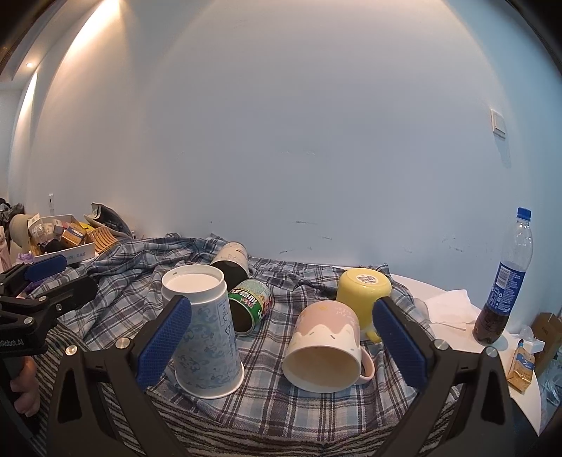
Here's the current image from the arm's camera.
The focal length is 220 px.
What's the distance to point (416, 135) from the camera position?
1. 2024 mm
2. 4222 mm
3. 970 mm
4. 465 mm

4. 465 mm

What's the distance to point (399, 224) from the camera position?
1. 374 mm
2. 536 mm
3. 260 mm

2. 536 mm

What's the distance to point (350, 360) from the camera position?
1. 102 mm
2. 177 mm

2. 177 mm

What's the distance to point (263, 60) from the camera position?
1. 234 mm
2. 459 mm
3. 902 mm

2. 459 mm

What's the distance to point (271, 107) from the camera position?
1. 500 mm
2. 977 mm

1. 500 mm

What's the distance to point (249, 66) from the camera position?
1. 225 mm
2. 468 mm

2. 468 mm

